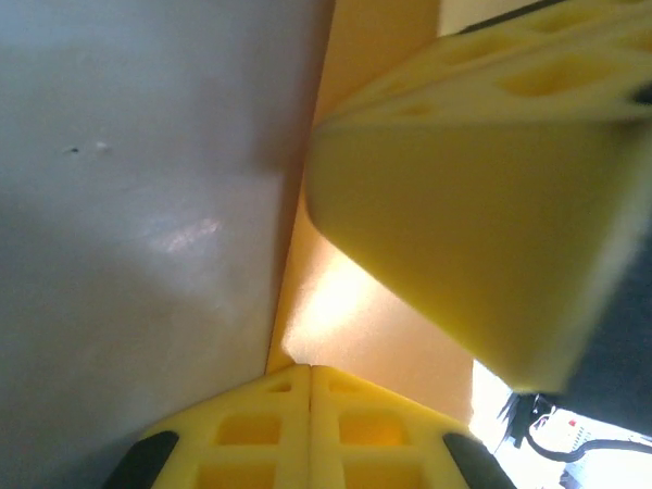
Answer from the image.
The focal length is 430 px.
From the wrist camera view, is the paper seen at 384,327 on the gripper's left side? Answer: no
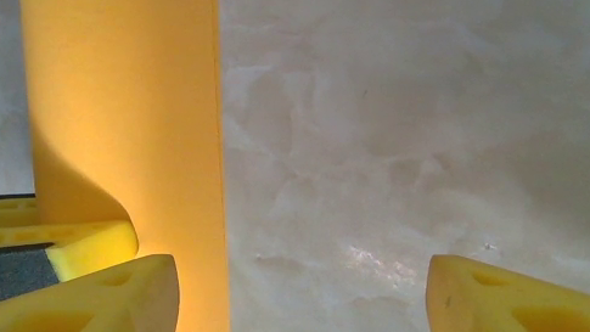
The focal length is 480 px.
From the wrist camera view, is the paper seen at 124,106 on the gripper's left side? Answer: yes
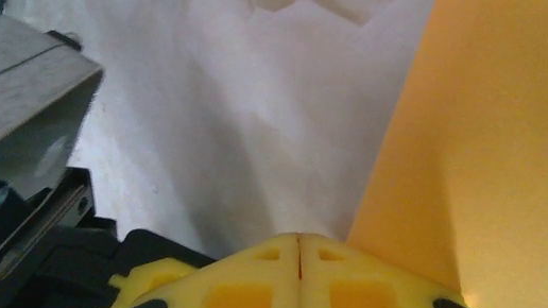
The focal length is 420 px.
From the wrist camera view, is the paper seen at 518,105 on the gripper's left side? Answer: no
